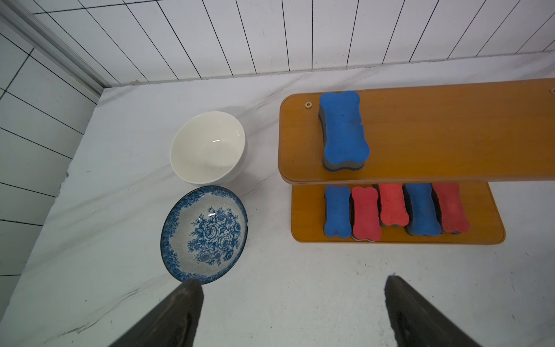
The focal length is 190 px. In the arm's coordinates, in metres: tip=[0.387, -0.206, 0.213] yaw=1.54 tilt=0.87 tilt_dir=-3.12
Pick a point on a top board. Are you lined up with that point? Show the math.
Top board: pixel (459, 133)
Where the gripper would land if it went straight down: (295, 270)
Offset right in the image ≈ 0.153 m
Offset up in the image ≈ 0.110 m
Image right, in the arm's axes = (cos(yaw), sin(yaw)) = (cos(1.54), sin(1.54)) = (0.031, 1.000)
Image up, in the arm's axes = (-sin(yaw), cos(yaw)) = (-1.000, 0.031)
Move = offset right × image right + offset up × image up = 0.153 × (0.031, 1.000) + 0.110 × (-1.000, 0.031) = (-0.105, 0.156) m
Goal = tip + move = (0.387, -0.206) + (-0.105, 0.156) = (0.282, -0.050) m
Distance to move = √((-0.105)² + 0.156²) = 0.188 m
Lined up (within 0.02 m)? 0.188 ≥ 0.02, so no
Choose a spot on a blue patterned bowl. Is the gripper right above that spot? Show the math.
Blue patterned bowl: pixel (203, 240)
Where the gripper would land if it went straight down: (295, 270)
Offset right in the image ≈ -0.139 m
Offset up in the image ≈ 0.039 m
Image right, in the arm's axes = (cos(yaw), sin(yaw)) = (cos(1.54), sin(1.54)) = (0.031, 1.000)
Image up, in the arm's axes = (-sin(yaw), cos(yaw)) = (-1.000, 0.031)
Move = offset right × image right + offset up × image up = -0.139 × (0.031, 1.000) + 0.039 × (-1.000, 0.031) = (-0.043, -0.138) m
Goal = tip + move = (0.387, -0.206) + (-0.043, -0.138) = (0.344, -0.344) m
Distance to move = √((-0.043)² + (-0.138)²) = 0.145 m
Lined up (within 0.02 m)? 0.145 ≥ 0.02, so no
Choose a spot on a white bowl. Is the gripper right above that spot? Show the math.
White bowl: pixel (209, 145)
Where the gripper would land if it went straight down: (295, 270)
Offset right in the image ≈ -0.150 m
Offset up in the image ≈ 0.190 m
Image right, in the arm's axes = (cos(yaw), sin(yaw)) = (cos(1.54), sin(1.54)) = (0.031, 1.000)
Image up, in the arm's axes = (-sin(yaw), cos(yaw)) = (-1.000, 0.031)
Move = offset right × image right + offset up × image up = -0.150 × (0.031, 1.000) + 0.190 × (-1.000, 0.031) = (-0.195, -0.144) m
Goal = tip + move = (0.387, -0.206) + (-0.195, -0.144) = (0.192, -0.350) m
Distance to move = √((-0.195)² + (-0.144)²) = 0.242 m
Lined up (within 0.02 m)? 0.242 ≥ 0.02, so no
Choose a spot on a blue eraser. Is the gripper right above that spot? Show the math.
Blue eraser: pixel (338, 194)
Where the gripper would land if it went straight down: (295, 270)
Offset right in the image ≈ 0.065 m
Offset up in the image ≈ 0.094 m
Image right, in the arm's axes = (cos(yaw), sin(yaw)) = (cos(1.54), sin(1.54)) = (0.031, 1.000)
Image up, in the arm's axes = (-sin(yaw), cos(yaw)) = (-1.000, 0.031)
Move = offset right × image right + offset up × image up = 0.065 × (0.031, 1.000) + 0.094 × (-1.000, 0.031) = (-0.092, 0.068) m
Goal = tip + move = (0.387, -0.206) + (-0.092, 0.068) = (0.295, -0.138) m
Distance to move = √((-0.092)² + 0.068²) = 0.114 m
Lined up (within 0.02 m)? 0.114 ≥ 0.02, so no
